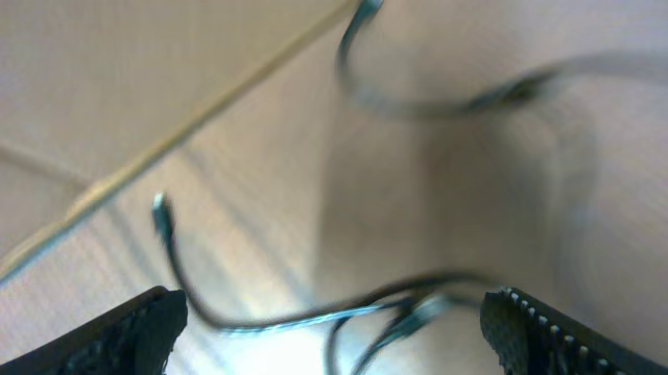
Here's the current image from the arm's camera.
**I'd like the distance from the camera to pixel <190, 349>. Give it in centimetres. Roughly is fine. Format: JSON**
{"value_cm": 22}

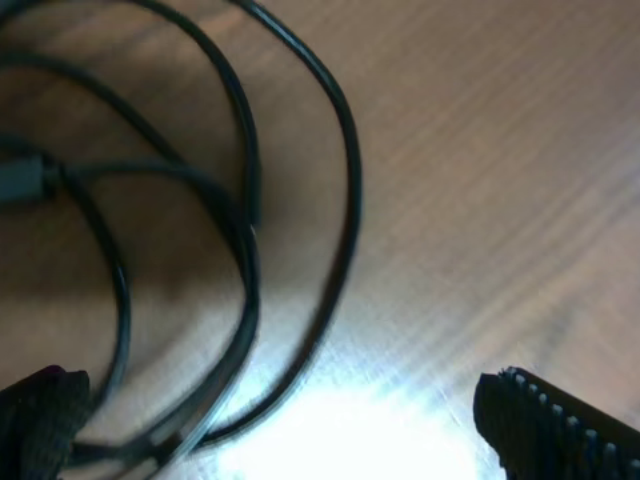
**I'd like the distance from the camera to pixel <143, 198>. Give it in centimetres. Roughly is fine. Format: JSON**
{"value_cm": 15}

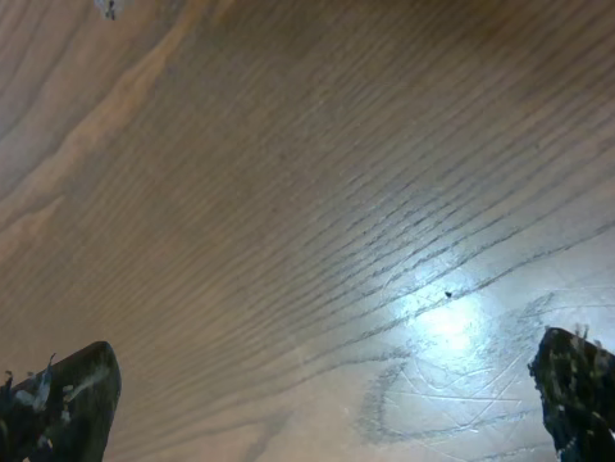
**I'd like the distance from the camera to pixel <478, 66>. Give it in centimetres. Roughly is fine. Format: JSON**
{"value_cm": 16}

